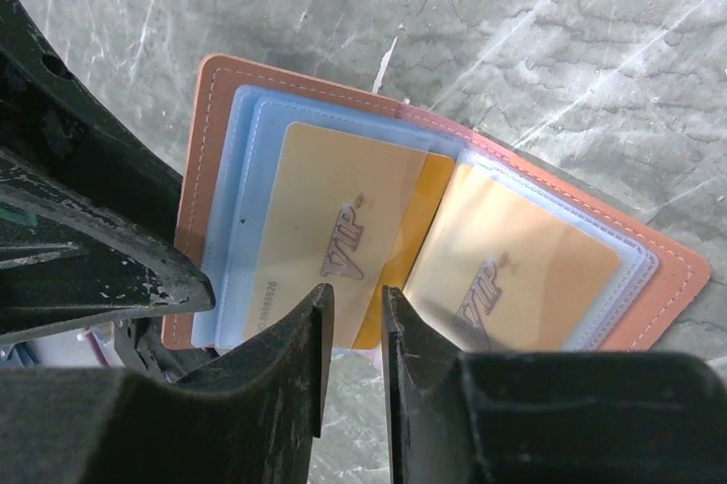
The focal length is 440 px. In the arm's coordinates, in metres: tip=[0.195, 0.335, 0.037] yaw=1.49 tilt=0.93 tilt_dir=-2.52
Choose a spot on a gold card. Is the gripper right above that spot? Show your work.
Gold card: at (510, 275)
Going straight down, the gripper lands at: (373, 289)
Gap right in the picture ≈ 0.044 m
Gap up in the picture ≈ 0.011 m
Picture right, in the arm's axes = (cos(yaw), sin(yaw)) = (cos(1.49), sin(1.49)) = (0.081, 0.997)
Picture up, in the arm's axes = (-sin(yaw), cos(yaw)) = (-0.997, 0.081)
Move = gap right * picture right + gap up * picture up = 0.044 * (0.081, 0.997) + 0.011 * (-0.997, 0.081) = (-0.007, 0.045) m
Goal = tip + move = (0.195, 0.335) + (-0.007, 0.045) = (0.188, 0.380) m
Distance to move = sqrt((-0.007)^2 + 0.045^2) = 0.046 m
Lined up (within 0.02 m)? 0.046 >= 0.02, so no
